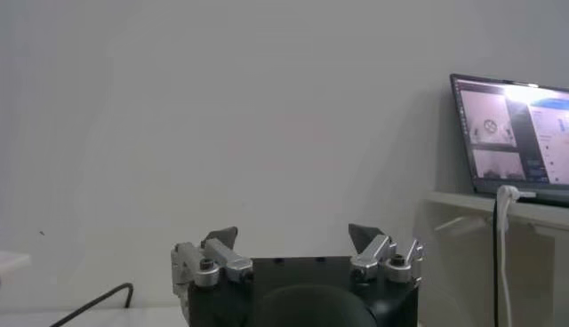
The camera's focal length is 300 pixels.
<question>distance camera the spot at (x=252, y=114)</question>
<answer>approx. 598 mm</answer>
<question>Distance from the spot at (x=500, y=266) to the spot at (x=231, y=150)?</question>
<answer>approx. 510 mm</answer>
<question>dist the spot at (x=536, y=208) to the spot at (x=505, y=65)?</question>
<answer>approx. 521 mm</answer>
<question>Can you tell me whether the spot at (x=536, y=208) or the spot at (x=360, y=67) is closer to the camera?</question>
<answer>the spot at (x=536, y=208)</answer>
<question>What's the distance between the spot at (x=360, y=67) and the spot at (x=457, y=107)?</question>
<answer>approx. 239 mm</answer>
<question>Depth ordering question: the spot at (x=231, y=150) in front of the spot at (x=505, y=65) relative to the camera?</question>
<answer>yes</answer>
